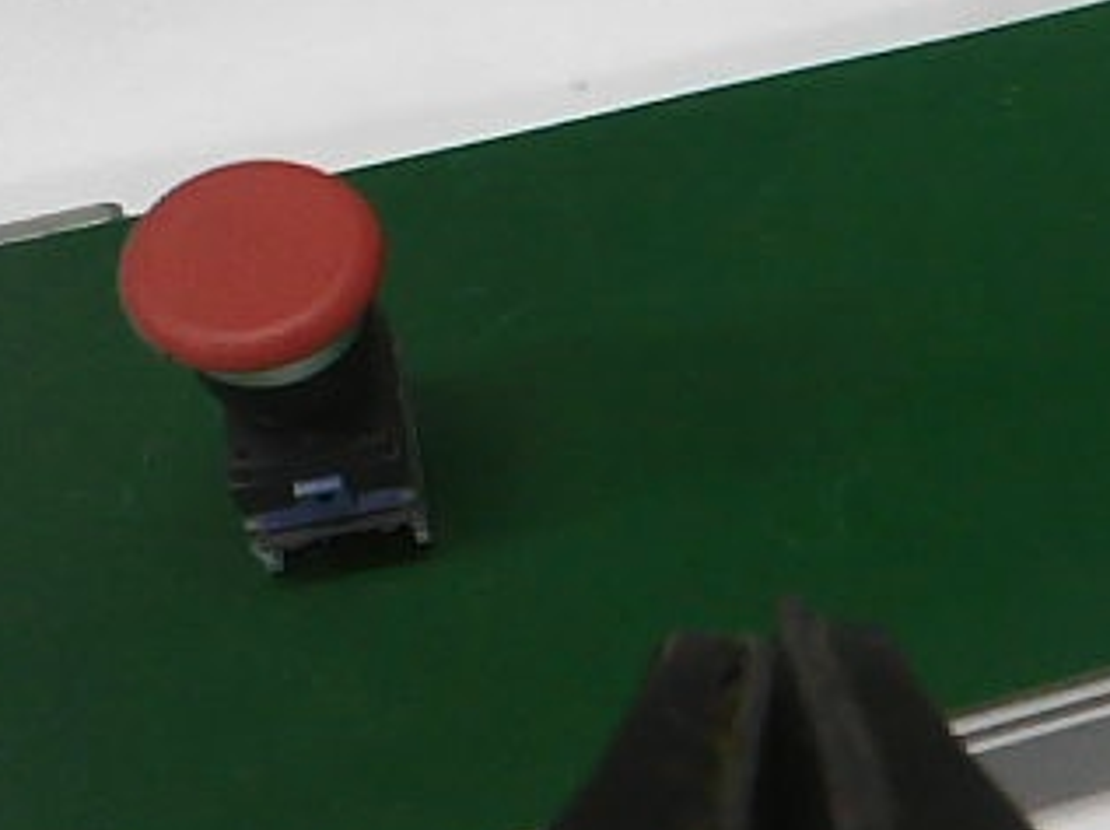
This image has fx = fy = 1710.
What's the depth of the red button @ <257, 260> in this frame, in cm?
Somewhere near 24.7 cm.
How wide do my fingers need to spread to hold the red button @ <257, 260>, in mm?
Somewhere near 37 mm.
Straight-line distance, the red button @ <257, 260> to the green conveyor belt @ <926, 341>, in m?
They're about 0.136 m apart.
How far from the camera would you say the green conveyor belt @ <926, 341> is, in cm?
Depth: 33.4 cm.
